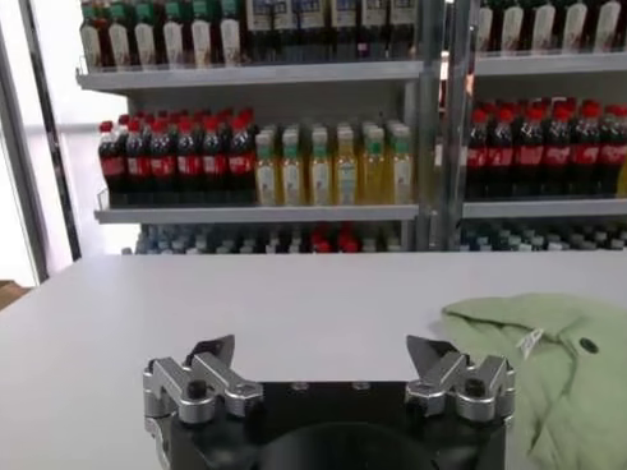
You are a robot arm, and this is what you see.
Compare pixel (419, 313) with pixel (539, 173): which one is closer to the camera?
pixel (419, 313)

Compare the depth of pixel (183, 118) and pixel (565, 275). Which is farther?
pixel (183, 118)

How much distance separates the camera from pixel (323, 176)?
114.3 cm

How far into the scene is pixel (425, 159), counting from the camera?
108.8 cm

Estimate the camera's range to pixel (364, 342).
41.5 cm

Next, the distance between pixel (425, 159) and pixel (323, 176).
27.0 cm

